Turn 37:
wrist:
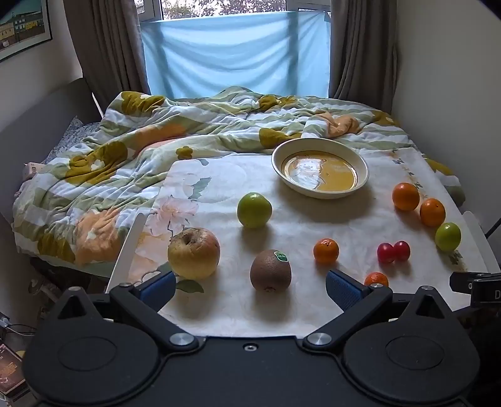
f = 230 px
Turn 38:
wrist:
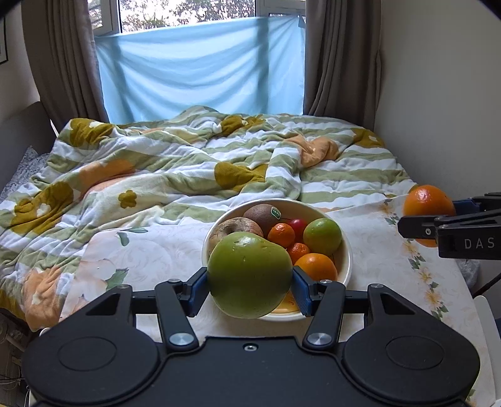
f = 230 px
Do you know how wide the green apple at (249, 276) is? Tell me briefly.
Around 46 mm across.

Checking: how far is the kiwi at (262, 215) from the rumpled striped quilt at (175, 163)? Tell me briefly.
Estimated: 595 mm.

